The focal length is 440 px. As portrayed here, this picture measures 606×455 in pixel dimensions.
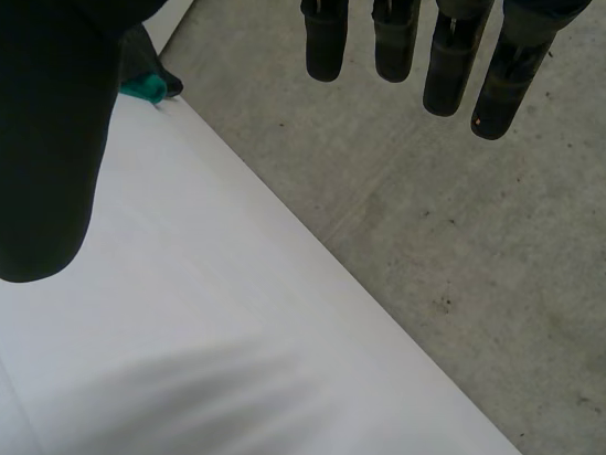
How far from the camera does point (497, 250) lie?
0.604 metres

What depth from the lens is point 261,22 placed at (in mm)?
842

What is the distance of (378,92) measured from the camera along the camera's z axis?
71.2 cm

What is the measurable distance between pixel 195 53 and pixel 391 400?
2.590ft

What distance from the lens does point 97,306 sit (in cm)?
26.4

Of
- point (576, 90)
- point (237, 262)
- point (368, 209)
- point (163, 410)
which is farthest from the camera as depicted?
point (368, 209)

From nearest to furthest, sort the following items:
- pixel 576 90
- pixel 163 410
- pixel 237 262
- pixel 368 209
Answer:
pixel 163 410, pixel 237 262, pixel 576 90, pixel 368 209

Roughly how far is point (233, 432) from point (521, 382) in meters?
0.471

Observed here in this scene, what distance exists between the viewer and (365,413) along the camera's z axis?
0.371 meters

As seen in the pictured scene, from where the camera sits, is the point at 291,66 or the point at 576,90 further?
the point at 291,66

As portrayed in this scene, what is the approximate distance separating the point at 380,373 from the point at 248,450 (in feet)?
0.780

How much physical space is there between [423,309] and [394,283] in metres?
0.058

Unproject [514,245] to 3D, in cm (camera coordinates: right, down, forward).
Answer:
(29.2, 2.5, 59.3)

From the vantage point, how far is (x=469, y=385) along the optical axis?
60.4cm

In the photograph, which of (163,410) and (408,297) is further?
(408,297)

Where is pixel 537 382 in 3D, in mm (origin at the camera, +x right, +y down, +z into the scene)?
(310, 206, 565)

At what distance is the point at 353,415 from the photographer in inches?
14.06

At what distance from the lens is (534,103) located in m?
0.598

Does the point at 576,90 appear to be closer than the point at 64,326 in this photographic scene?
No

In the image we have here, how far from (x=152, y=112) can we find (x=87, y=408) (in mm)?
552

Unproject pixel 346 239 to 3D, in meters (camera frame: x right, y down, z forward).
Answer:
(0.071, 0.019, 0.715)

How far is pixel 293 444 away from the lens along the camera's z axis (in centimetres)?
28.0

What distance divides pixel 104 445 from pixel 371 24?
2.362 ft
